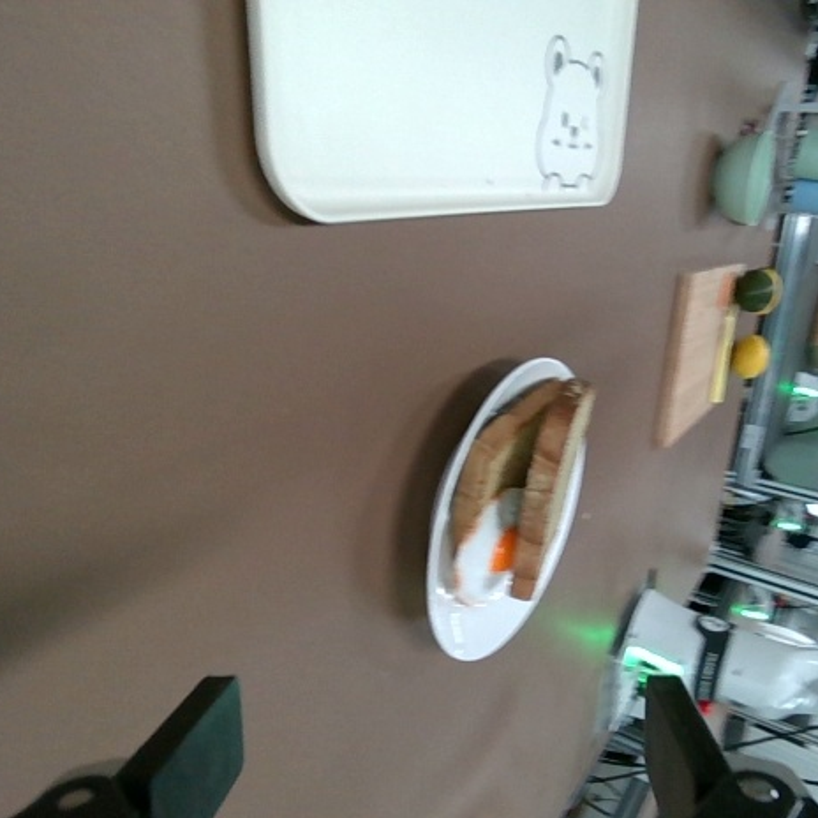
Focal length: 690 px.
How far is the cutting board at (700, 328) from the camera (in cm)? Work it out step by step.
Physical size ≈ 24.2 cm
Edge pixels: (682, 432), (712, 267)
Size in the image = sqrt((712 - 682)^2 + (432 - 267)^2) = 168 px
Depth = focal length * physical size / size in the image = 690 * 24.2 / 168 = 99.4 cm
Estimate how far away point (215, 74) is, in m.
0.247
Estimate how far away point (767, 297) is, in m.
1.065
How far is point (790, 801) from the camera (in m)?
0.101
